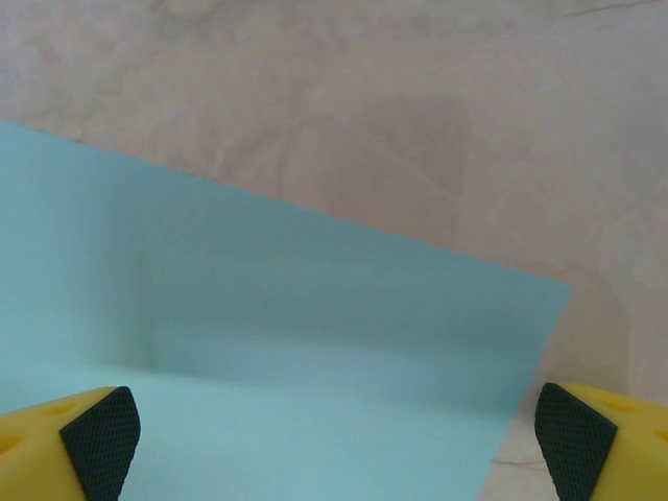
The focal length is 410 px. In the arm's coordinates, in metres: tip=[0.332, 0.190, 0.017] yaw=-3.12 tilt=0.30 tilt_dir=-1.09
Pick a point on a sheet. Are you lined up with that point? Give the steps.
Sheet: pixel (261, 344)
Where the gripper would land: (339, 390)
Offset right in the picture ~ -0.019 m
Offset up in the picture ~ 0.011 m
Picture right, in the arm's axes = (cos(yaw), sin(yaw)) = (cos(-3.12), sin(-3.12)) = (-1.000, -0.022)
Picture up, in the arm's axes = (-sin(yaw), cos(yaw)) = (0.022, -1.000)
Move = offset right * picture right + offset up * picture up = -0.019 * (-1.000, -0.022) + 0.011 * (0.022, -1.000) = (0.019, -0.011) m
Goal = tip + move = (0.332, 0.190) + (0.019, -0.011) = (0.351, 0.179) m
Distance to move = sqrt(0.019**2 + (-0.011)**2) = 0.022 m
Lined up (within 0.02 m)? 0.022 >= 0.02, so no
